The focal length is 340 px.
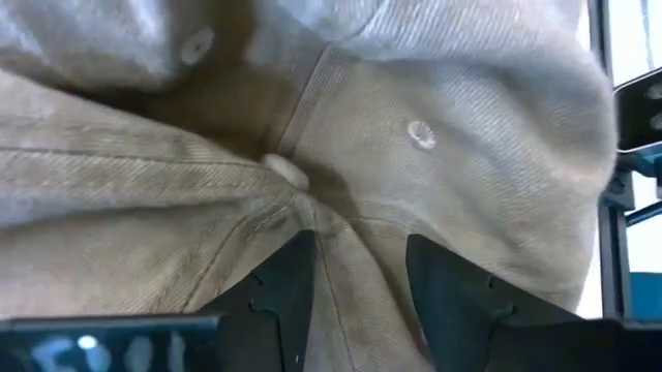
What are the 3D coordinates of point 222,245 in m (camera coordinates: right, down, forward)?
(-0.038, 0.019, 0.115)

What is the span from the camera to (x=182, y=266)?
109 millimetres

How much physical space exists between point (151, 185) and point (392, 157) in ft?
0.27

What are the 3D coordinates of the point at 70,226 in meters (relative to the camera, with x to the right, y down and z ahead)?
(-0.083, 0.012, 0.105)

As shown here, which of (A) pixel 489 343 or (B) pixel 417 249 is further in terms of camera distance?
(B) pixel 417 249

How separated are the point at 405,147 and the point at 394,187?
0.02 m

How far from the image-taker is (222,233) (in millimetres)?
116

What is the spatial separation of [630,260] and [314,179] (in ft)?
0.63

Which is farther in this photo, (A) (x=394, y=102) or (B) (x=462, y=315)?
(A) (x=394, y=102)

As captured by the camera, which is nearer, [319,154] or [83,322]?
[83,322]

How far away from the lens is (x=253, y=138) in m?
0.13

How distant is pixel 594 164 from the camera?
108mm

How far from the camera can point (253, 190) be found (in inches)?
4.54

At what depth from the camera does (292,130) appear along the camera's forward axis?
0.13 metres

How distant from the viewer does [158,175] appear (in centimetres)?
10.2

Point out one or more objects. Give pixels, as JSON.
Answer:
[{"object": "top button", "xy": [281, 168]}]

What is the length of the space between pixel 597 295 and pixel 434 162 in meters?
0.14

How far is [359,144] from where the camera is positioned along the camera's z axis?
5.08 inches
